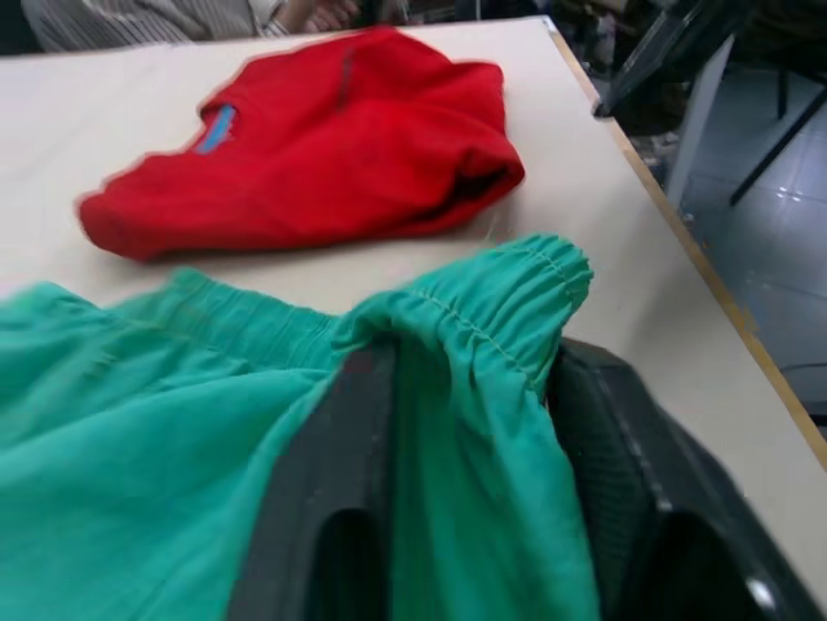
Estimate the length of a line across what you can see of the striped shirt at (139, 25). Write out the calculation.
Real size: about 38.4 cm
Endpoints: (31, 25), (281, 25)
Apparent size = 281 - 31 = 250 px
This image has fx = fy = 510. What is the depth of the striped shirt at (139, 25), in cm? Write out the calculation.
Depth = focal length * real size / apparent size = 510 * 38.4 / 250 = 78.3 cm
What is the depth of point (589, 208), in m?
0.283
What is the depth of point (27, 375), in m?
0.143
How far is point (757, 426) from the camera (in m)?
0.177
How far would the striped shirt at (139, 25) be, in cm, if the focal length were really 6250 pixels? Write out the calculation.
Depth = focal length * real size / apparent size = 6250 * 38.4 / 250 = 960.0 cm
